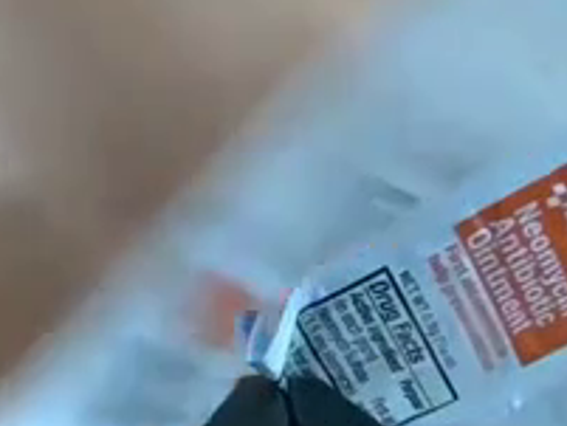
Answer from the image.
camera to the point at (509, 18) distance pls approximately 248 mm
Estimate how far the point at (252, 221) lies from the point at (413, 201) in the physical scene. approximately 42 mm
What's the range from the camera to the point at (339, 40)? approximately 239 mm
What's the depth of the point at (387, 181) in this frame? approximately 238 mm
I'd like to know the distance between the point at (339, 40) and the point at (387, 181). approximately 38 mm
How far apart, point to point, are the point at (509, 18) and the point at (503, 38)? approximately 6 mm
